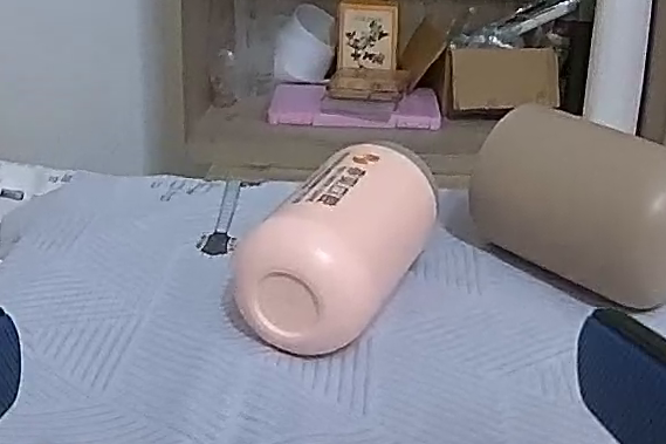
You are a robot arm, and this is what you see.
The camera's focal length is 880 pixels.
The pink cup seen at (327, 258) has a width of 5.7 cm.
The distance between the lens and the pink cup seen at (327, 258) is 33.0 cm.
